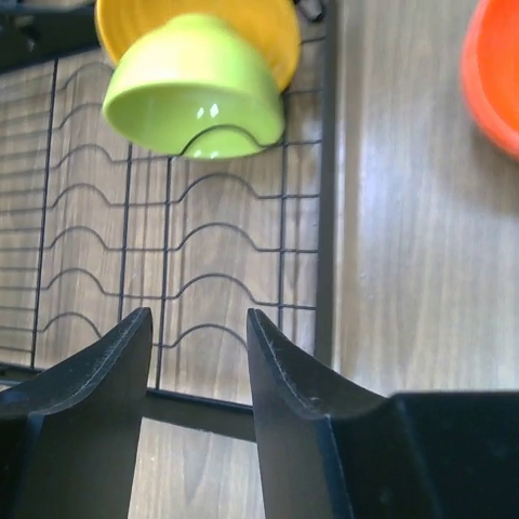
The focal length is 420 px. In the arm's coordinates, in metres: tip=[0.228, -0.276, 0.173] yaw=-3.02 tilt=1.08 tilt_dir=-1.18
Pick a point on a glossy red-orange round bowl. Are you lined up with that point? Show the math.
Glossy red-orange round bowl: pixel (510, 56)
Spot straight below the gripper: (309, 321)
Offset right in the image ~ 0.120 m
Offset up in the image ~ 0.129 m
Image right, in the arm's axes = (cos(yaw), sin(yaw)) = (cos(-3.02), sin(-3.02)) = (-0.993, -0.121)
Image up, in the arm's axes = (-sin(yaw), cos(yaw)) = (0.121, -0.993)
Move = offset right * image right + offset up * image up = 0.120 * (-0.993, -0.121) + 0.129 * (0.121, -0.993) = (-0.104, -0.143) m
Goal = tip + move = (0.228, -0.276) + (-0.104, -0.143) = (0.124, -0.419) m
Length of the move = sqrt((-0.104)**2 + (-0.143)**2) = 0.177 m
Lined up (within 0.02 m)? 0.177 >= 0.02, so no
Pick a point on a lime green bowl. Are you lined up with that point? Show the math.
Lime green bowl: pixel (188, 116)
Spot straight below the gripper: (309, 321)
Offset right in the image ~ -0.063 m
Offset up in the image ~ 0.137 m
Image right, in the arm's axes = (cos(yaw), sin(yaw)) = (cos(-3.02), sin(-3.02)) = (-0.993, -0.121)
Image up, in the arm's axes = (-sin(yaw), cos(yaw)) = (0.121, -0.993)
Move = offset right * image right + offset up * image up = -0.063 * (-0.993, -0.121) + 0.137 * (0.121, -0.993) = (0.079, -0.128) m
Goal = tip + move = (0.228, -0.276) + (0.079, -0.128) = (0.307, -0.404) m
Length of the move = sqrt(0.079**2 + (-0.128)**2) = 0.150 m
Lined up (within 0.02 m)? 0.150 >= 0.02, so no
